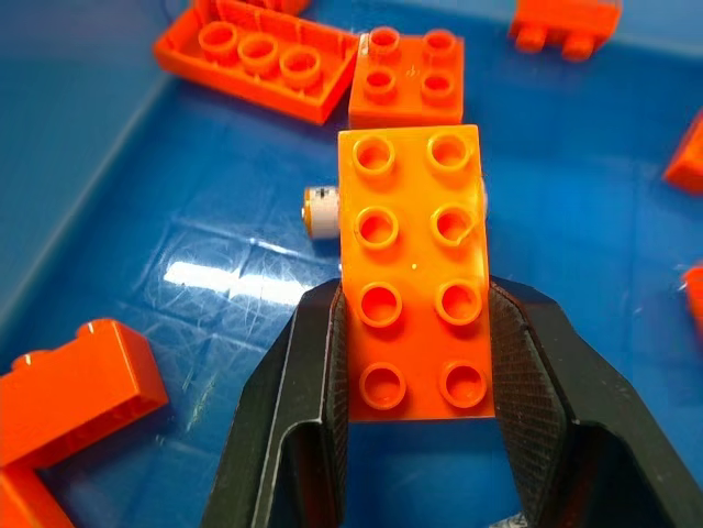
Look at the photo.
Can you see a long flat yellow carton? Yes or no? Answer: no
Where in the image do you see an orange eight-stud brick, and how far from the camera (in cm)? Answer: <416, 271>, 9 cm
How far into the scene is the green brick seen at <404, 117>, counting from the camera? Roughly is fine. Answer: There isn't a green brick in this view.
